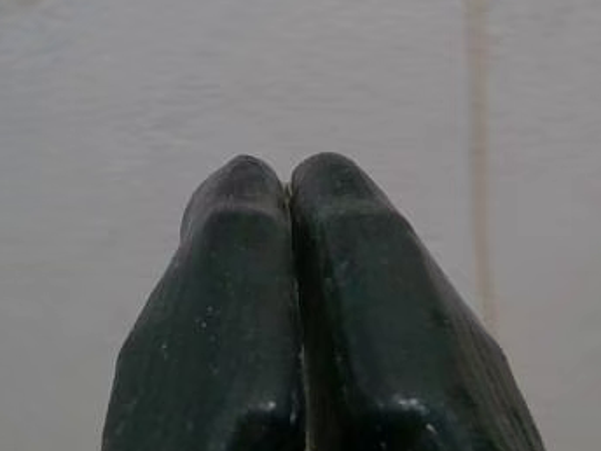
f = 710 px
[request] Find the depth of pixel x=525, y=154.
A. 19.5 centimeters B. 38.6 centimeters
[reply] B.
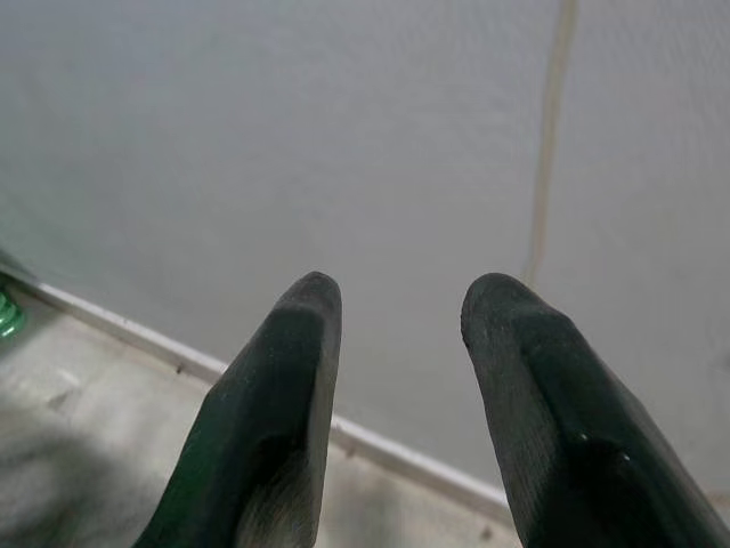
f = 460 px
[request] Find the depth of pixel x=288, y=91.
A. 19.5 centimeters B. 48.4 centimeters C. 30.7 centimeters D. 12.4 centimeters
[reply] C.
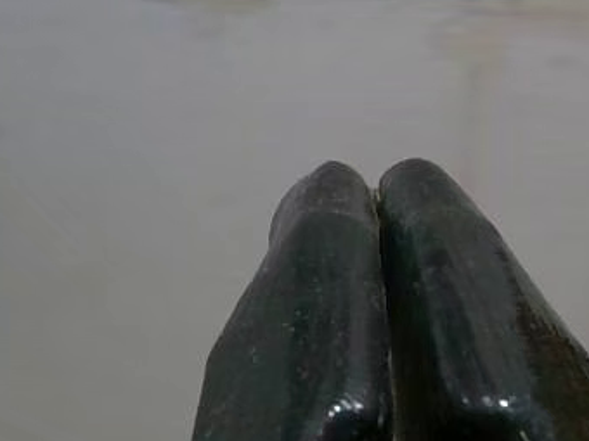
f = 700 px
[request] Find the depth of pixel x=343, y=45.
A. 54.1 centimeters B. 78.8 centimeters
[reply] A.
